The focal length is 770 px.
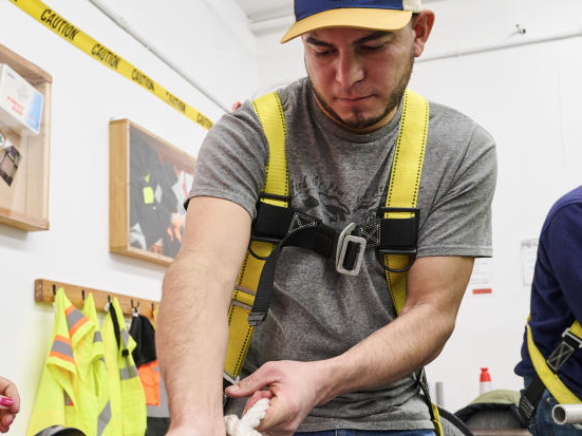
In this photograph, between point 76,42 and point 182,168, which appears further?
point 182,168

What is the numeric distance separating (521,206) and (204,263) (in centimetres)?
443

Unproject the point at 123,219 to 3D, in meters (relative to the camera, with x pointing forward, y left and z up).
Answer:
(3.75, 0.83, -0.01)

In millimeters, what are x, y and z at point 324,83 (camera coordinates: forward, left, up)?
(1435, -62, 249)

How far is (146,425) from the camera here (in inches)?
135

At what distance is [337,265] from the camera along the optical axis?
1.38 meters

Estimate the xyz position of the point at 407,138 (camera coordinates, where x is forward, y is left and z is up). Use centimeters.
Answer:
(146, -22, 15)

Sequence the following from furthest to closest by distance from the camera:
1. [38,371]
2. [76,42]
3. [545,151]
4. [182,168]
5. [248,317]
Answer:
1. [545,151]
2. [182,168]
3. [76,42]
4. [38,371]
5. [248,317]

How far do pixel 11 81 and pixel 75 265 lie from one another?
88cm

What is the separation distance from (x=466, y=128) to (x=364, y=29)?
299mm

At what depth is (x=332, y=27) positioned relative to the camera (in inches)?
54.2

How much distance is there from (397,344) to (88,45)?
2958 millimetres

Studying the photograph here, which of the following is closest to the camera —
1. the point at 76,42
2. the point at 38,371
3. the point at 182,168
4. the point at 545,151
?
the point at 38,371

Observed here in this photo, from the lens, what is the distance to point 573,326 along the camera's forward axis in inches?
104

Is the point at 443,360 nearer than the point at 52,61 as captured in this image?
No

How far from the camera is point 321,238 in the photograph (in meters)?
1.39

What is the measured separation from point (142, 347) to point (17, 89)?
1.35 metres

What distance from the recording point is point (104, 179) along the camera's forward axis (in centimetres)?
376

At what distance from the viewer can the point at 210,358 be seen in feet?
3.56

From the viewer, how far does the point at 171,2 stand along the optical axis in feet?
15.7

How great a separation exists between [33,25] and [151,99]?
3.60 ft

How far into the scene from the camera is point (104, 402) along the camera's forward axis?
3.19 meters
